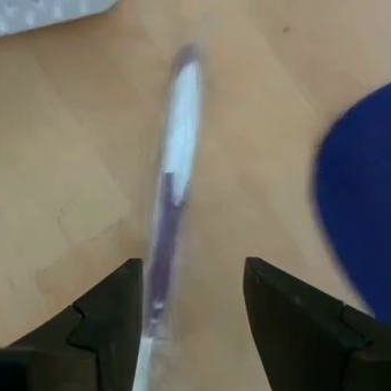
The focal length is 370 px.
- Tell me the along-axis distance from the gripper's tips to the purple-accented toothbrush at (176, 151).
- The approach-axis offset between the TCP and the purple-accented toothbrush at (176, 151) is 0.052m.
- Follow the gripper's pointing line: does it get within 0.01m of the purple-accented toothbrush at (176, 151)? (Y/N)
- N
